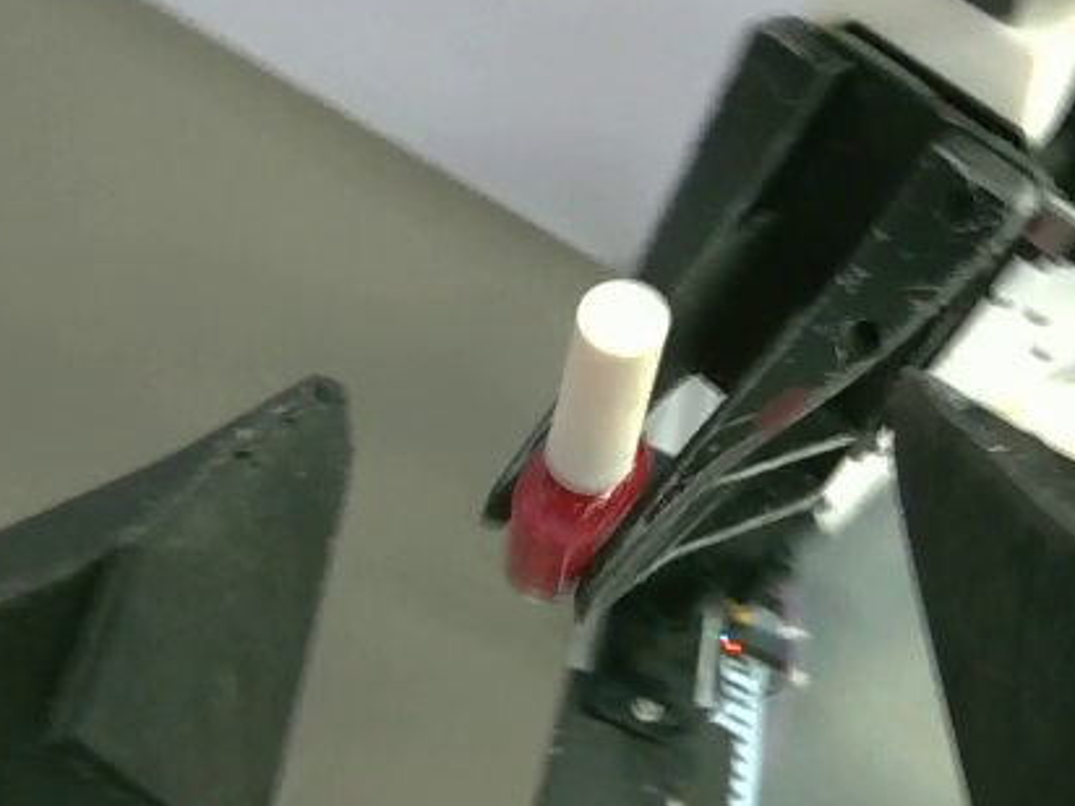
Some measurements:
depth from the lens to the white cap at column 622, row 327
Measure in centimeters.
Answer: Maybe 16 centimeters.
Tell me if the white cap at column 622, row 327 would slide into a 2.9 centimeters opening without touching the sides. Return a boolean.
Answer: True
